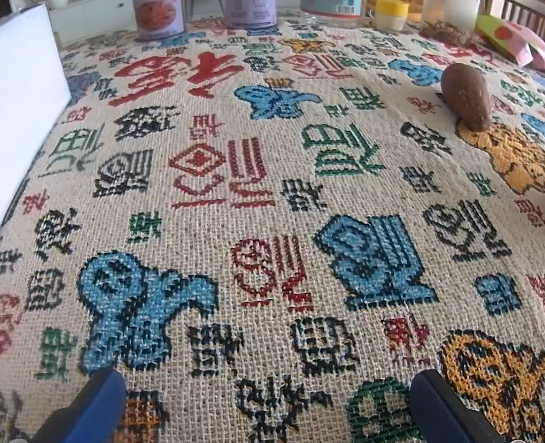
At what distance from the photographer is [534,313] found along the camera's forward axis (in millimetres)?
122

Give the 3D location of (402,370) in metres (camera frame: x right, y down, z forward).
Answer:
(0.046, 0.050, 0.109)

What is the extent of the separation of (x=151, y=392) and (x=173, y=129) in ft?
0.54

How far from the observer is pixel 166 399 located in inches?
3.99

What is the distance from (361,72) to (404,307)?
9.20 inches

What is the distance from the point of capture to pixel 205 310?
126 mm

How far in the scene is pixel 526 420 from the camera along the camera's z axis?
9.0cm

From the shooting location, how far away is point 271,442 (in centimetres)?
9.3

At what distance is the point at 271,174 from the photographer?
0.18 metres

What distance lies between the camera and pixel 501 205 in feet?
0.57

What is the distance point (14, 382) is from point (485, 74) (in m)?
0.49

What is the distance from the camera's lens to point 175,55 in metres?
0.33

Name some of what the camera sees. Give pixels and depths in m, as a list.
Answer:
- sweet potato (468, 97): 0.221 m
- yellow-lidded cup (392, 12): 0.406 m
- tall container (452, 0): 0.390 m
- cloth (269, 238): 0.152 m

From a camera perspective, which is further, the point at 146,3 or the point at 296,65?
the point at 146,3

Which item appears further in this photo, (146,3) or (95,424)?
(146,3)

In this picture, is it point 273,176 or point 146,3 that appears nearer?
point 273,176

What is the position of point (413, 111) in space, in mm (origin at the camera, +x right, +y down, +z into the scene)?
(104, -85, 243)

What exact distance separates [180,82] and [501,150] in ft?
0.84
